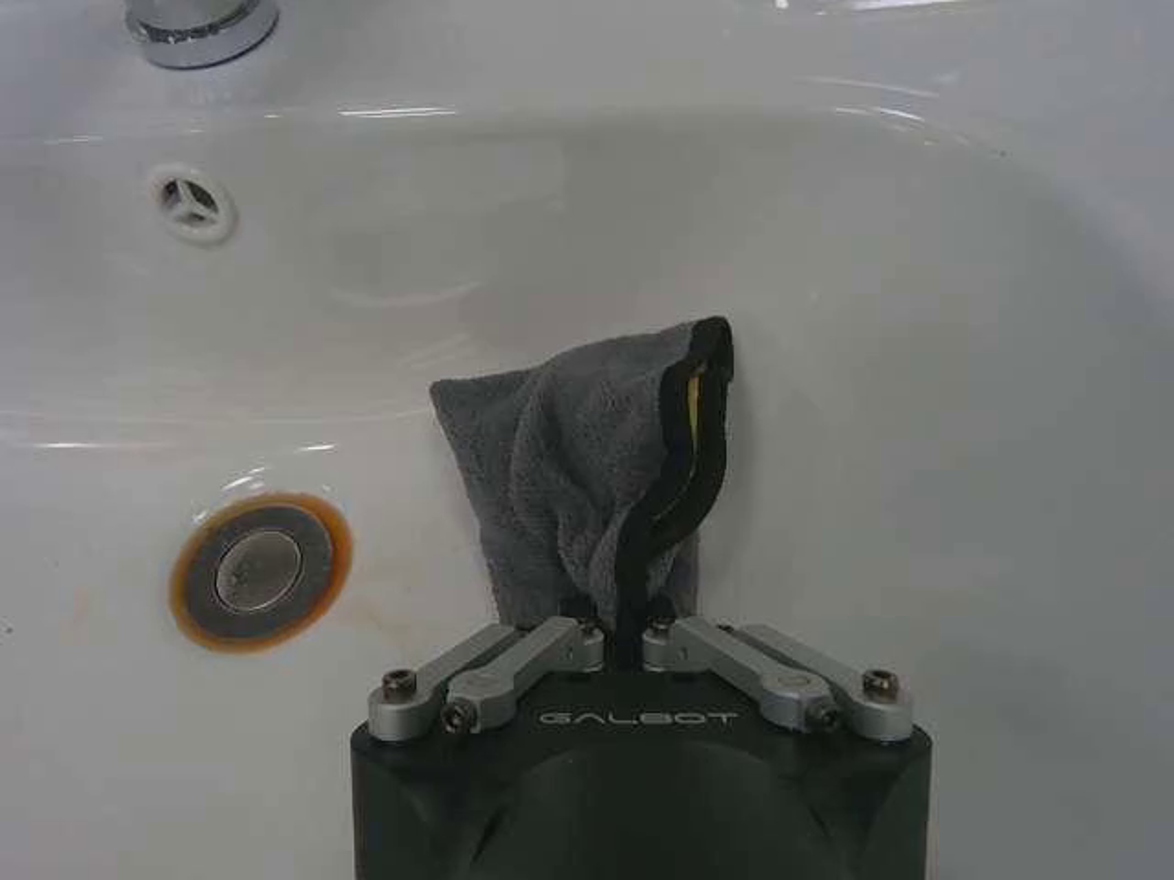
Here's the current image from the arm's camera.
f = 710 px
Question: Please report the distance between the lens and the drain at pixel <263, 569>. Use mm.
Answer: 272 mm

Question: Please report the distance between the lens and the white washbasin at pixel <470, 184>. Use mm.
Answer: 222 mm

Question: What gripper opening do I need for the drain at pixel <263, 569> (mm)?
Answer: 68 mm

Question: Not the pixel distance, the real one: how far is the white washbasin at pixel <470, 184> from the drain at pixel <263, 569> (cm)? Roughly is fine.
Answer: 16 cm

